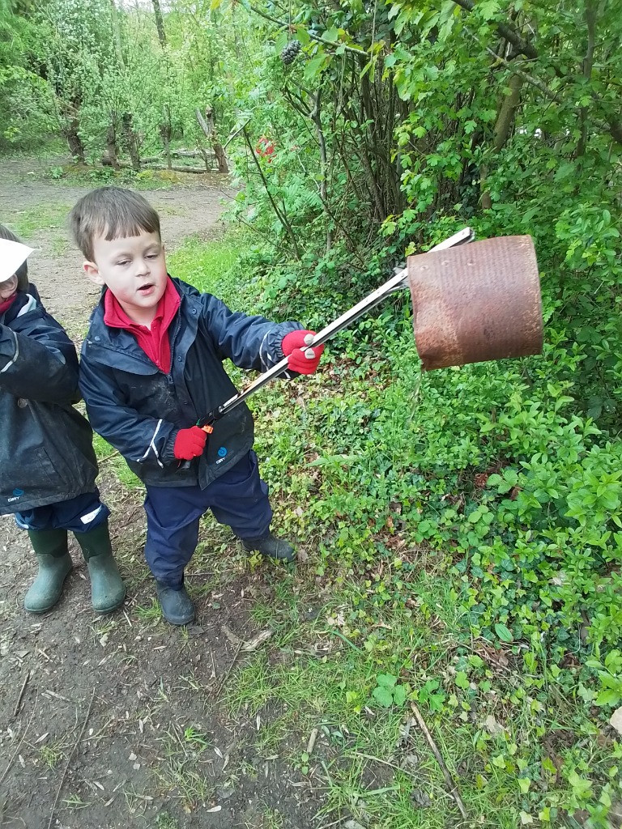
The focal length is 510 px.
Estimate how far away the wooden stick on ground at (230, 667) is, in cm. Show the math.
Edge pixels: (243, 642), (214, 697)
Real size: about 28.9 cm
Size in the image = sqrt((243 - 214)^2 + (697 - 642)^2) = 62 px
Depth = focal length * real size / size in the image = 510 * 28.9 / 62 = 237.7 cm
